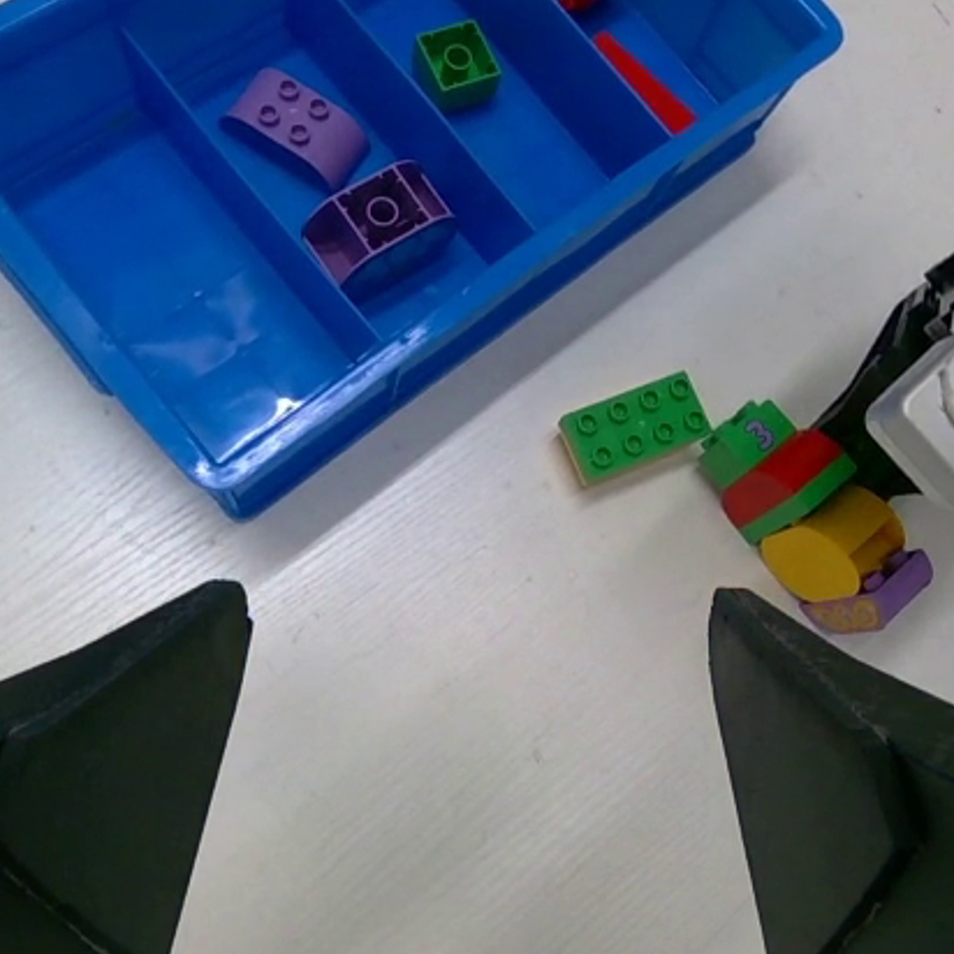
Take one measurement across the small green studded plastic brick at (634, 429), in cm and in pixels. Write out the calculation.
Actual span ~ 3.3 cm
Opposite edges: (620, 393), (648, 462)
Span in the image = sqrt((648 - 620)**2 + (462 - 393)**2) = 74 px
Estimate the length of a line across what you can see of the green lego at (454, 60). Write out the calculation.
Actual span ~ 3.7 cm
Opposite edges: (446, 29), (467, 105)
Span in the image = sqrt((467 - 446)**2 + (105 - 29)**2) = 79 px
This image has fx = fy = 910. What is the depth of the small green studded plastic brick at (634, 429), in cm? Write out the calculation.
Depth = focal length * actual span / span in the image = 910 * 3.3 / 74 = 40.6 cm
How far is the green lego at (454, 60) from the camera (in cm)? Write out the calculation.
Depth = focal length * actual span / span in the image = 910 * 3.7 / 79 = 42.6 cm
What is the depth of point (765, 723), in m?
0.117
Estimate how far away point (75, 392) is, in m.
0.394
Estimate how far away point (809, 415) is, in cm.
45.9
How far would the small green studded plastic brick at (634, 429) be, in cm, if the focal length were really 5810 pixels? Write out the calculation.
Depth = focal length * actual span / span in the image = 5810 * 3.3 / 74 = 259.1 cm
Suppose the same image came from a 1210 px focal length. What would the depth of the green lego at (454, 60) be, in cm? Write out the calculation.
Depth = focal length * actual span / span in the image = 1210 * 3.7 / 79 = 56.7 cm
